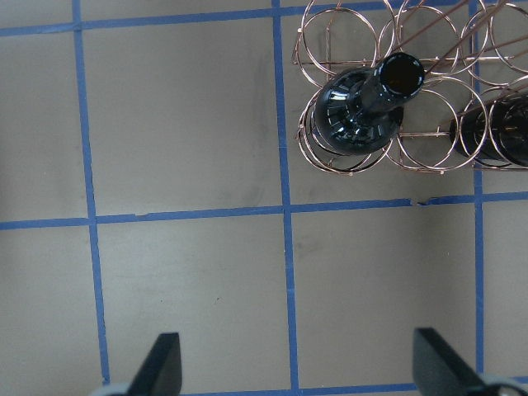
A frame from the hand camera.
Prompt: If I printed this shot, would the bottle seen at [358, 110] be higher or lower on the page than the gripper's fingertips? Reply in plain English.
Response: In the shot, the bottle seen at [358, 110] appears higher than the gripper's fingertips.

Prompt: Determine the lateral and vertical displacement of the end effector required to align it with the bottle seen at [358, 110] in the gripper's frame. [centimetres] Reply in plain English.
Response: The alignment correction needed for the bottle seen at [358, 110] in the gripper's frame is 5.4 centimetres right and 11.0 centimetres up.

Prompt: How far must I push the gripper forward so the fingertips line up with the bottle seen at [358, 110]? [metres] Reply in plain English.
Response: Along the gripper's pointing direction, the bottle seen at [358, 110] lies ahead of the fingertips by 0.125 metres.

